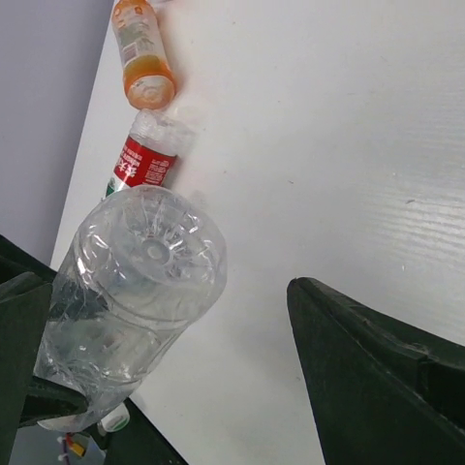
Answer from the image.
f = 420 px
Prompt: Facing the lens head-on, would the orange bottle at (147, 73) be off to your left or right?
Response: Right.

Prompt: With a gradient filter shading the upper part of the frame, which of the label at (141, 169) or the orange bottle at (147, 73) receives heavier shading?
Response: The orange bottle.

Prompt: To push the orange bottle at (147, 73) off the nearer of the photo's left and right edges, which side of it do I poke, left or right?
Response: Right.

